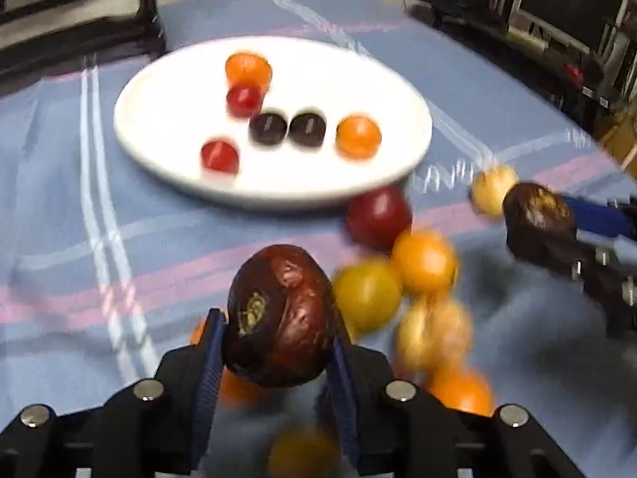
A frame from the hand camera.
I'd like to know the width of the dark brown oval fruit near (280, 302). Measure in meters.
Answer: ~0.034 m
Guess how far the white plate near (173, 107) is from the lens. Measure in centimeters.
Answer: ~31.5 cm
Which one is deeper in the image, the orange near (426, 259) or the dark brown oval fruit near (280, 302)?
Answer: The orange
